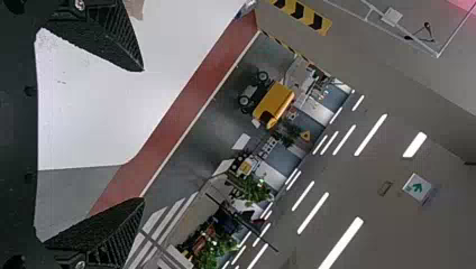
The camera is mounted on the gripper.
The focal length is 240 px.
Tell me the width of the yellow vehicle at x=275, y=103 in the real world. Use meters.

0.416 m.

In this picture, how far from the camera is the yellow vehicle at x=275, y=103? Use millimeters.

4079 mm.

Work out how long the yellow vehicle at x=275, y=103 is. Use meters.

0.715 m.

